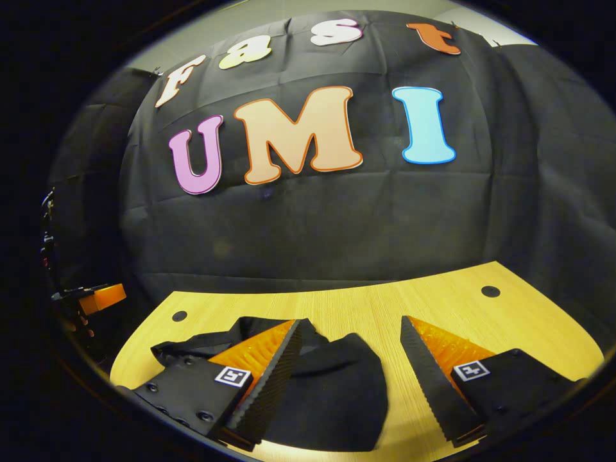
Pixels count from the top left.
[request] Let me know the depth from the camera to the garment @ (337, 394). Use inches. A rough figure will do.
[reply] 9 in.
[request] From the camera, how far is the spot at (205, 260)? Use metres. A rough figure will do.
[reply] 0.77 m.
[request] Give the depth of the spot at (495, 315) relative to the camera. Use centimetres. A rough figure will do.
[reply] 27 cm.
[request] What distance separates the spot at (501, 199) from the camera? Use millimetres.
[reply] 455 mm.
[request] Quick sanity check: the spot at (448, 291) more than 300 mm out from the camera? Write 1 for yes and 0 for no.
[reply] 1
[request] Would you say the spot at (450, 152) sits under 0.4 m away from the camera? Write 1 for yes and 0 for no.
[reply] 0
